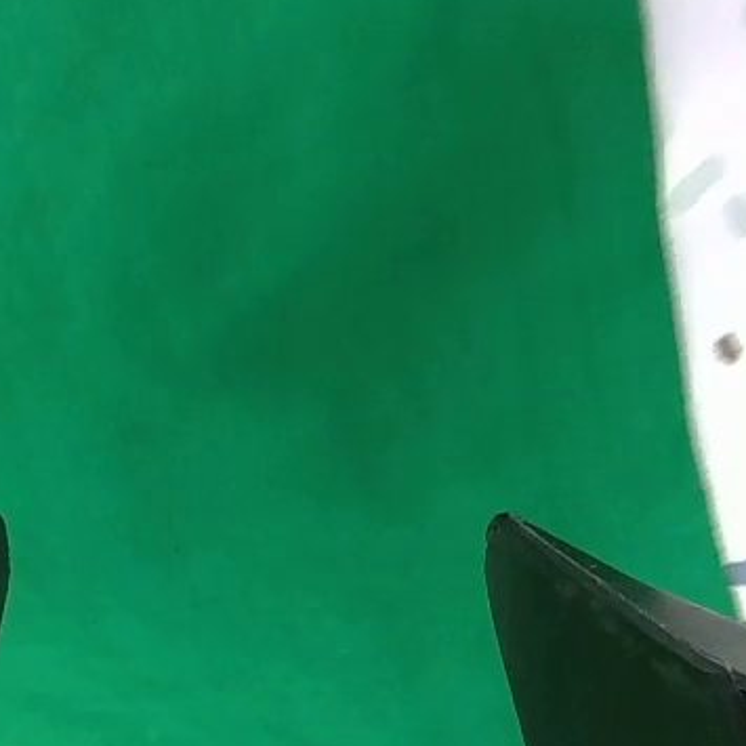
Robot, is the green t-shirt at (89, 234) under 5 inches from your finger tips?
yes

